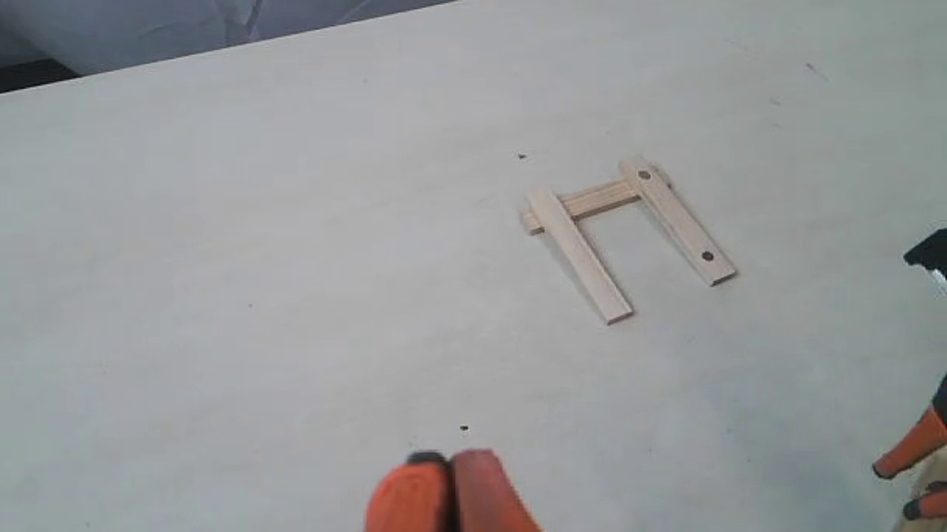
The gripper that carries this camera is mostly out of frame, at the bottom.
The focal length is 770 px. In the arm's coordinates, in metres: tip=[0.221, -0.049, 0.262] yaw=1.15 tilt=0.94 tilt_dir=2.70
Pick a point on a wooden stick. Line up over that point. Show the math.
Wooden stick: pixel (546, 205)
Where the gripper would land: below the image
Offset right in the image ~ 0.078 m
Offset up in the image ~ 0.309 m
Image right, in the arm's axes = (cos(yaw), sin(yaw)) = (cos(1.15), sin(1.15)) = (0.408, 0.913)
Image up, in the arm's axes = (-sin(yaw), cos(yaw)) = (-0.913, 0.408)
Move = offset right * image right + offset up * image up = 0.078 * (0.408, 0.913) + 0.309 * (-0.913, 0.408) = (-0.250, 0.197) m
Target = tip + move = (0.221, -0.049) + (-0.250, 0.197) = (-0.029, 0.148) m
Length of the move = sqrt((-0.250)**2 + 0.197**2) = 0.318 m
Lined up before the move (within 0.02 m)? 0.318 >= 0.02, so no
